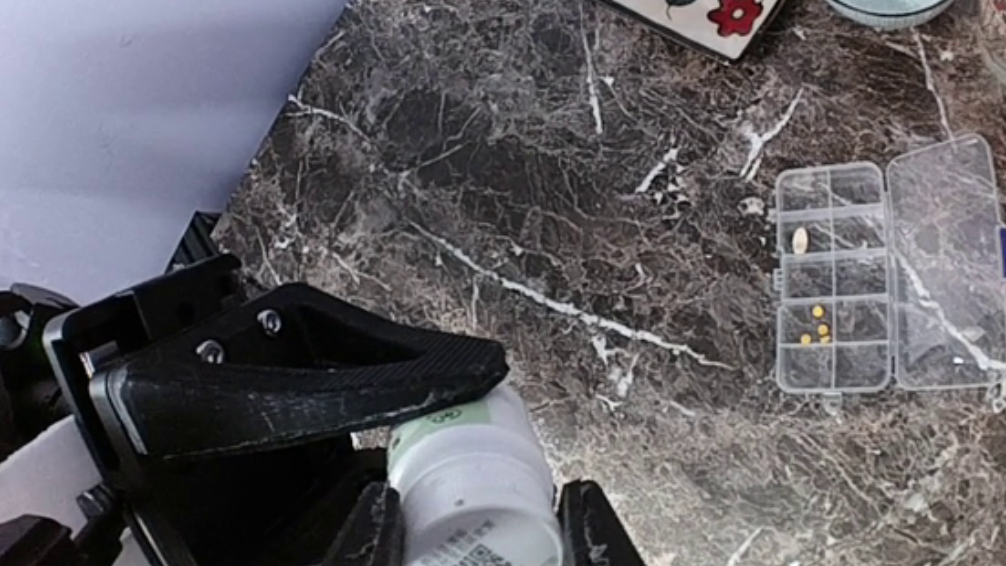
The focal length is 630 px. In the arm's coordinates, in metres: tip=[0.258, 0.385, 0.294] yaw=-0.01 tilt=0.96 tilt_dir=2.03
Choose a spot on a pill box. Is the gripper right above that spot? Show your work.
Pill box: at (890, 265)
Where the gripper would land: (481, 510)
Gap right in the image: about 0.090 m
Gap up in the image: about 0.085 m
Image right, in the arm's axes = (cos(yaw), sin(yaw)) = (cos(-0.01), sin(-0.01)) = (1.000, -0.010)
Image up, in the arm's axes = (-sin(yaw), cos(yaw)) = (0.010, 1.000)
Move = gap right * image right + gap up * image up = 0.090 * (1.000, -0.010) + 0.085 * (0.010, 1.000) = (0.091, 0.084) m
New position = tip + move = (0.258, 0.385) + (0.091, 0.084) = (0.349, 0.469) m
Distance to move = sqrt(0.091^2 + 0.084^2) = 0.124 m
Lined up (within 0.02 m)? 0.124 >= 0.02, so no
